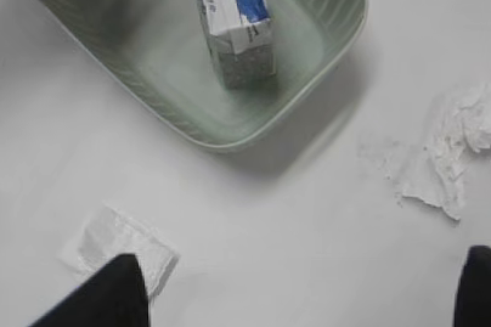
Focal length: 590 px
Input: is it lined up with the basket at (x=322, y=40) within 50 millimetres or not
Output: yes
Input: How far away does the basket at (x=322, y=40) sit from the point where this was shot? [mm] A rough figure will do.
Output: 435
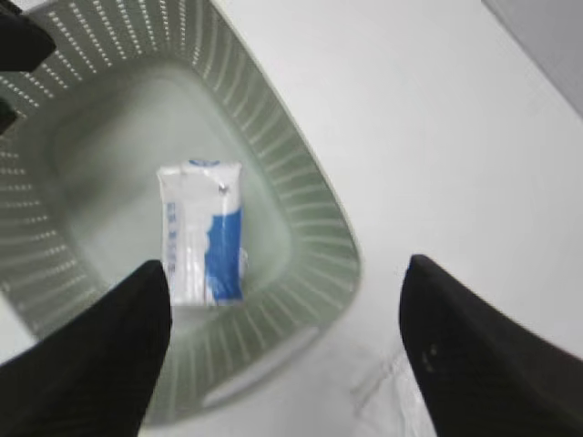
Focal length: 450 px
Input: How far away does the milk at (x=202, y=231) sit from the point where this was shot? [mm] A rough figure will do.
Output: 220
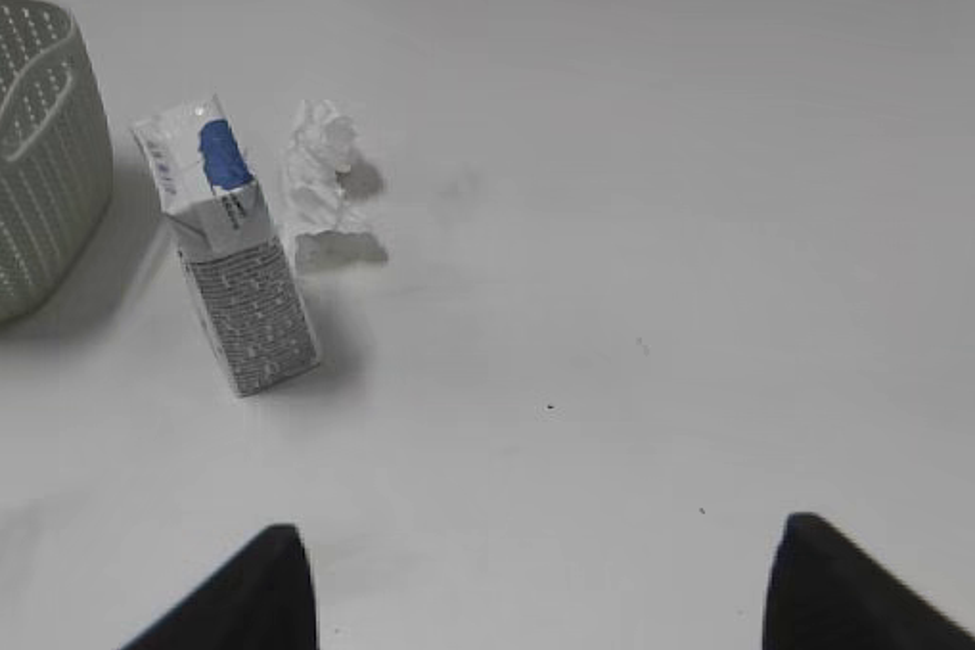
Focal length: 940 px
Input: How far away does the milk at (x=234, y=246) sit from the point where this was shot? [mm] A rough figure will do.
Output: 347
